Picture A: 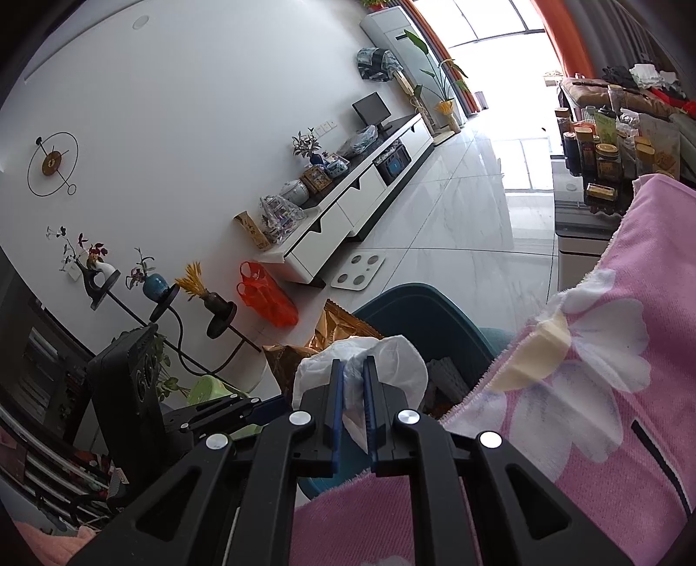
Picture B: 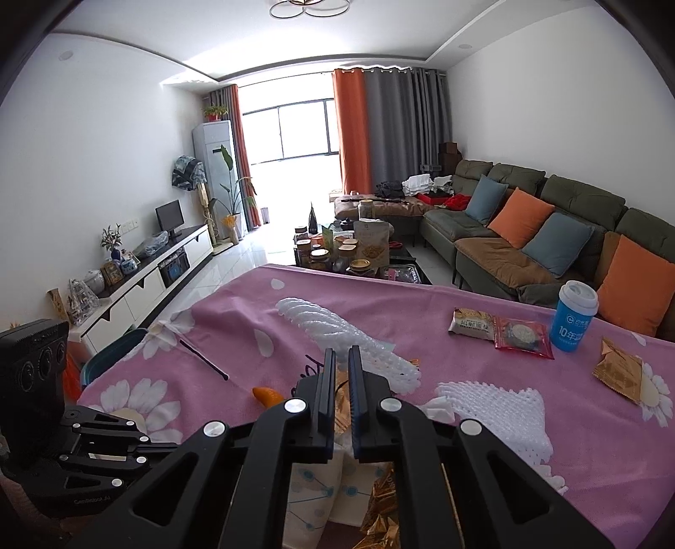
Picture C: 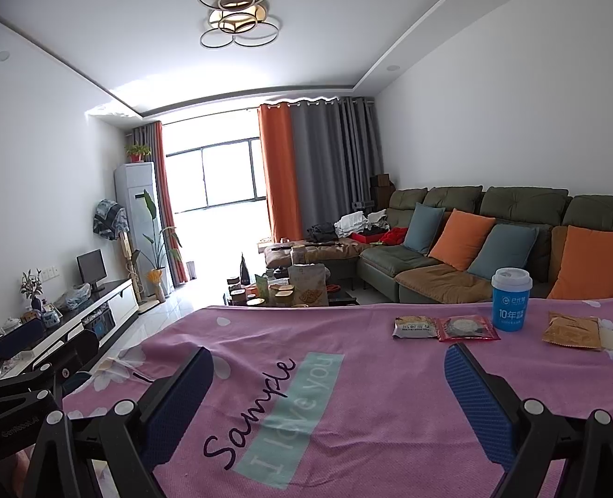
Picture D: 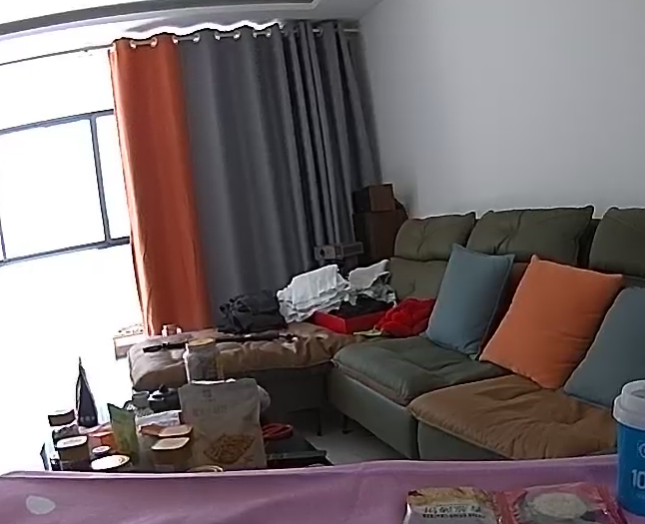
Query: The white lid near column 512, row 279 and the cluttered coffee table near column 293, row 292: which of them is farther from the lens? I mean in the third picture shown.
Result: the cluttered coffee table
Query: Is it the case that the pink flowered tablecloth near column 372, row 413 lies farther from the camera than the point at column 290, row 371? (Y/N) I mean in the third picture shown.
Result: N
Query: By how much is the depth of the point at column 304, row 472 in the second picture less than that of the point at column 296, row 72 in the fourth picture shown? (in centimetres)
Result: 371.2 cm
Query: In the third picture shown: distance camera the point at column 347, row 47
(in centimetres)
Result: around 222.6 cm
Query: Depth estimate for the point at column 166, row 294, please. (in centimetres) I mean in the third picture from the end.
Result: around 183.2 cm
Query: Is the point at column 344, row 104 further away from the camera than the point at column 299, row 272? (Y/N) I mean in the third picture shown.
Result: Y
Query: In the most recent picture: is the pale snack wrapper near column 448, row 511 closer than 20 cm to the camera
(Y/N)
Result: N
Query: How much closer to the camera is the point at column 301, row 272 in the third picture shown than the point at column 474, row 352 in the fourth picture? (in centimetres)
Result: 87.0 cm
